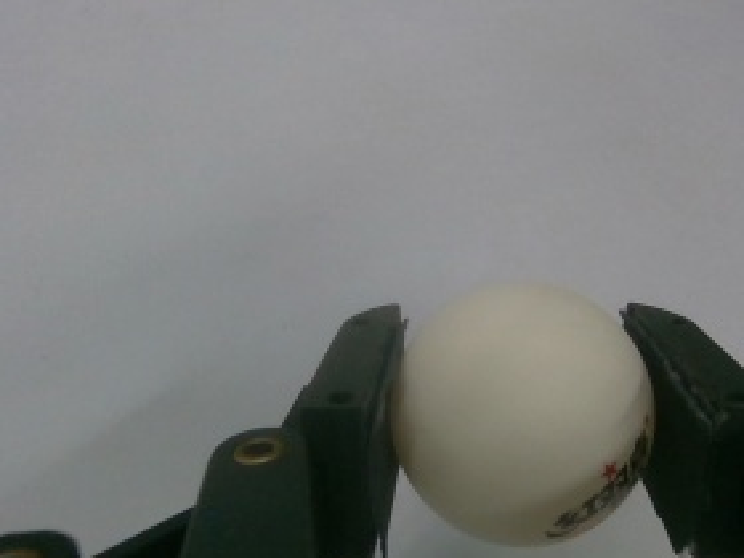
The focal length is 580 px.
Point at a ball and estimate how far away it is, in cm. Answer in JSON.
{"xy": [522, 410], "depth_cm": 6.7}
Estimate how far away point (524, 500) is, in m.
0.067
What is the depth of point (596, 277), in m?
0.209
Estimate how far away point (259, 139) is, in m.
0.216
